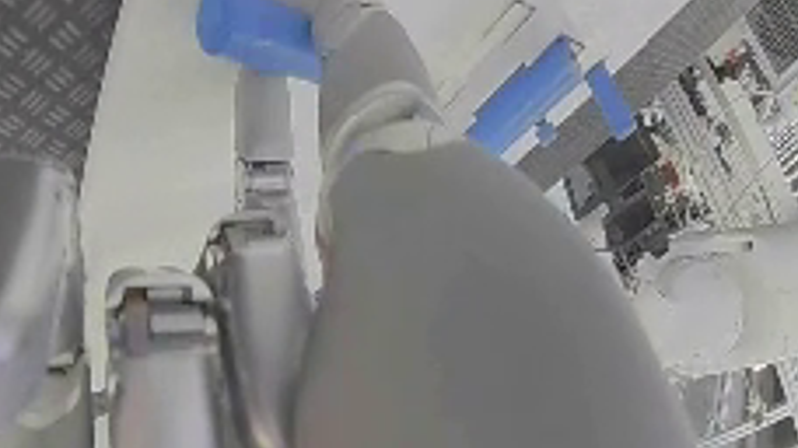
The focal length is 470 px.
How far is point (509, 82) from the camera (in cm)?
19.6
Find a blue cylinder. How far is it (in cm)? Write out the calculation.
Location: (232, 22)
Edge pixels: (251, 64), (273, 2)
Span in the image = √((273 − 251)² + (64 − 2)²) = 66 px
Real span ≈ 1.4 cm
Depth = focal length × real span / span in the image = 470 × 1.4 / 66 = 10.0 cm
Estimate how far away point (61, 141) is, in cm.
11.7
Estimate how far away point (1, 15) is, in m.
0.08
